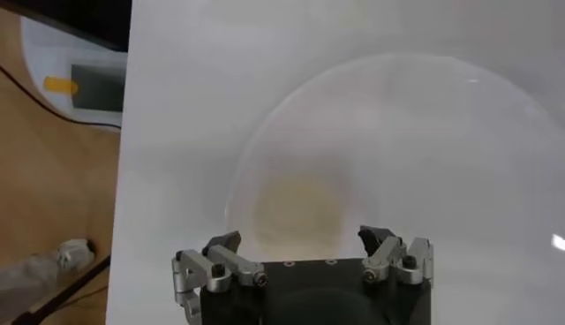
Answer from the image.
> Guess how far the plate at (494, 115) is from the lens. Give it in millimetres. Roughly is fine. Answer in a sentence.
I'd say 264mm.
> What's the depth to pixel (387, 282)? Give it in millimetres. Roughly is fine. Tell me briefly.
Maybe 146mm.
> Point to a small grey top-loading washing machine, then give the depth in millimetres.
There isn't a small grey top-loading washing machine in this view.
